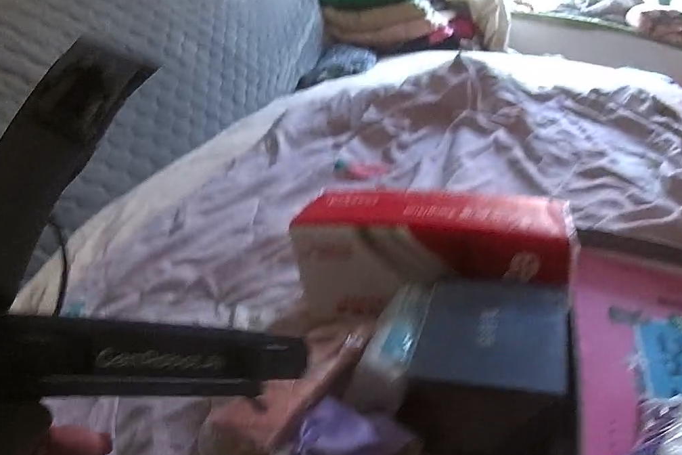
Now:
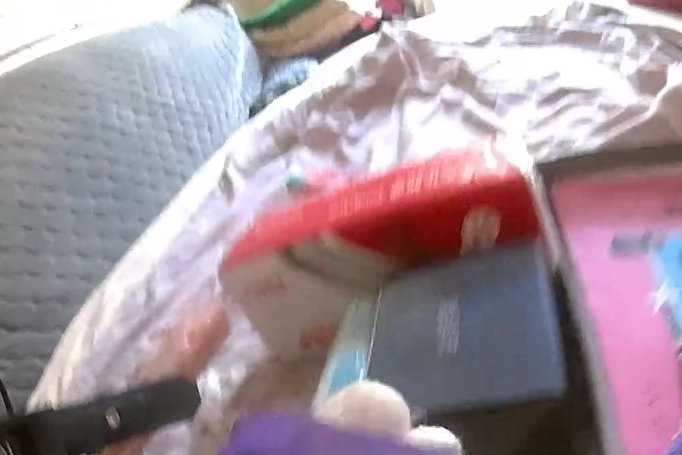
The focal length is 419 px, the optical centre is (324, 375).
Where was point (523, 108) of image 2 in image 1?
[563, 173]
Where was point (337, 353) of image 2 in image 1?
[390, 323]
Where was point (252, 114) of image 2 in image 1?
[301, 86]
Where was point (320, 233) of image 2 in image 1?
[397, 225]
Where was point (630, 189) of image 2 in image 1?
[634, 273]
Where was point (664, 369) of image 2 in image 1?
[625, 411]
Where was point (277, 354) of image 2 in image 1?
[309, 309]
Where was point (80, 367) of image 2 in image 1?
[89, 269]
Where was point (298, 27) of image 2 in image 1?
[370, 18]
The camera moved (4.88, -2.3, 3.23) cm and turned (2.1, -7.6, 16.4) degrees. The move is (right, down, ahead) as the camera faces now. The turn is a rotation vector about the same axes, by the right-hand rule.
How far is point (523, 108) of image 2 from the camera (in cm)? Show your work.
Same point in image 1: (563, 173)
Lens distortion: too large to triangulate
Estimated depth ≈ 35.5 cm
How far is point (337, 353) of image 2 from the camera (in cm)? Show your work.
Same point in image 1: (390, 323)
Lens distortion: small
Without the rotation = (390, 323) rotated by (-2.1, 7.6, -16.4) degrees = (431, 312)
Shift in x = 431 - 337 = 94 px
Pixels from centre = 431 - 324 = 107 px
Depth = (focal length · move right - pixels from centre · move ahead) / shift = (419 · 4.88 - 107 · 3.23) / 94 = (2044.72 - 345.61) / 94 = 1699.11 / 94 = 18.1 cm
